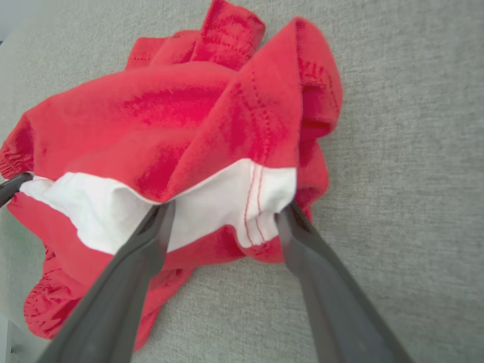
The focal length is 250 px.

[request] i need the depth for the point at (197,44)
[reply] 12.3 centimetres.
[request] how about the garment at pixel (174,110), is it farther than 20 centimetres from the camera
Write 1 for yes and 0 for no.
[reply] 0
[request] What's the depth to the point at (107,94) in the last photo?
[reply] 13.9 centimetres.
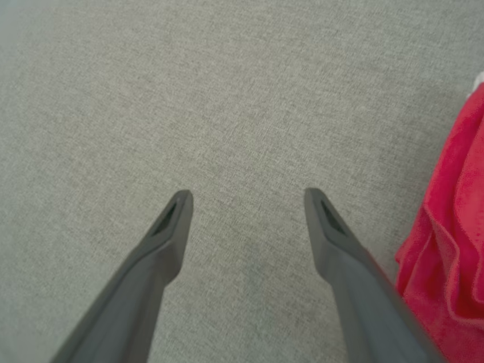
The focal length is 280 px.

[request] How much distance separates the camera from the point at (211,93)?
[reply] 20.2 centimetres.
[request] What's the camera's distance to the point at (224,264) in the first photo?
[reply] 13.4 centimetres.
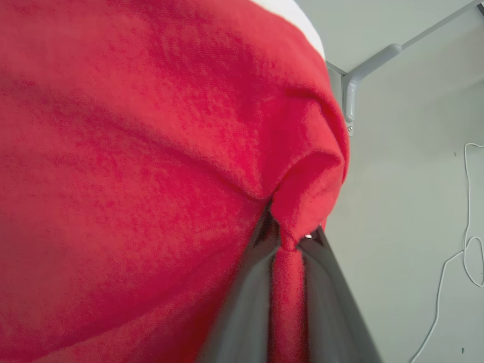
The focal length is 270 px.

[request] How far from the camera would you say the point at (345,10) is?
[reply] 59.2 centimetres.
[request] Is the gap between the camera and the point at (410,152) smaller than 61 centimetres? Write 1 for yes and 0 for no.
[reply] 0
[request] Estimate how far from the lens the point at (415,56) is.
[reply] 122.4 centimetres.
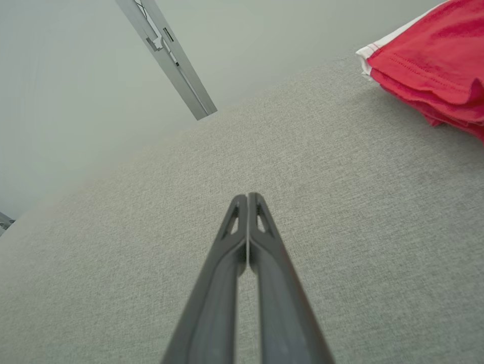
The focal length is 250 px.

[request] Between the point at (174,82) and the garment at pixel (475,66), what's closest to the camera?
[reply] The garment at pixel (475,66).
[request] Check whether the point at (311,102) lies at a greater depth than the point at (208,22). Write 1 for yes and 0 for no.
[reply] 0
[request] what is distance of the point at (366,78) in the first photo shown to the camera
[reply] 11.7 centimetres.
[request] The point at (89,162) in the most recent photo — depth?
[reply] 88.5 centimetres.
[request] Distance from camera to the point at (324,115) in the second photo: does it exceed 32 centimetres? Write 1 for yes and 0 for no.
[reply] 0
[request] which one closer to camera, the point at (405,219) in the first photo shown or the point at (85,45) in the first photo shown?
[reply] The point at (405,219) in the first photo shown.
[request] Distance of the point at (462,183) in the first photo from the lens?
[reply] 10.0 centimetres.
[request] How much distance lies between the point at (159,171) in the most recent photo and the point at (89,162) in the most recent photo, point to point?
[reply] 67.0 centimetres.
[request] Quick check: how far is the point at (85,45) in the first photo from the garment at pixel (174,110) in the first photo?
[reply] 18.2 centimetres.
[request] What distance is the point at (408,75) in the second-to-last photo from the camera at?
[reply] 115.5 centimetres.
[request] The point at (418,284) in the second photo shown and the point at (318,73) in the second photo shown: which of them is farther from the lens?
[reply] The point at (318,73) in the second photo shown.
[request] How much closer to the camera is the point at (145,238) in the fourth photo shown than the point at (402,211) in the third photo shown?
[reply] 64.7 centimetres.
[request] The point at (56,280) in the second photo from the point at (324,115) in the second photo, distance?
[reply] 21.8 centimetres.
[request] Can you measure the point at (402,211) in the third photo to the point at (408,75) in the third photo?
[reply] 68.0 centimetres.
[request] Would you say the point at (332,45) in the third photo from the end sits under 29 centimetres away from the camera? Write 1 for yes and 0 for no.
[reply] 1
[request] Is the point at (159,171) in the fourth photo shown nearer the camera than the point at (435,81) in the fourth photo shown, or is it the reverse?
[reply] The point at (435,81) in the fourth photo shown.
